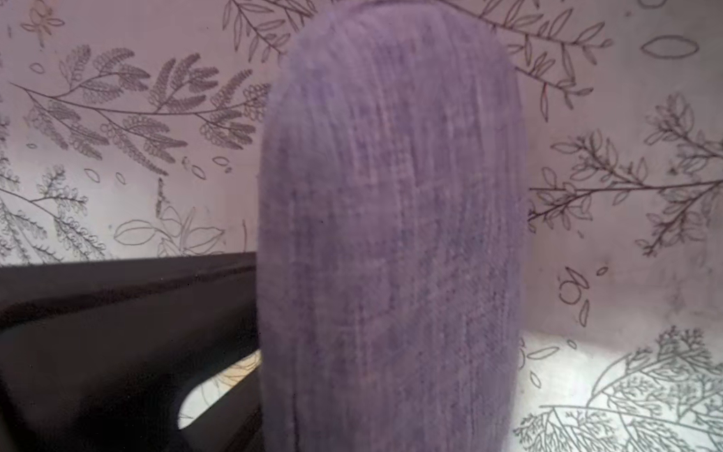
<question>How distant is the surface at (x=38, y=67) from the surface at (x=636, y=58)? Measure in centimetres. Roughly is fine. Digits only.</question>
<answer>20</answer>
<question>How distant is the surface at (x=549, y=266) from the surface at (x=158, y=17)? Measure in centimetres. Roughly is fine. Digits only.</question>
<answer>14</answer>
<question>How distant is the surface at (x=629, y=265) from the surface at (x=51, y=137)? Measure in centimetres. Roughly is fine. Digits only.</question>
<answer>21</answer>
<question>Of the two, the surface at (x=629, y=265) and the surface at (x=51, y=137), which is closest to the camera?</question>
<answer>surface at (x=629, y=265)</answer>
<question>the camera and the surface at (x=549, y=266) more than 30 cm apart? Write 1 for yes and 0 for no.</question>
<answer>0</answer>
<question>How far from the camera would you say the surface at (x=542, y=26) is? Measure in centimetres. Roughly is fine. Digits only.</question>
<answer>12</answer>
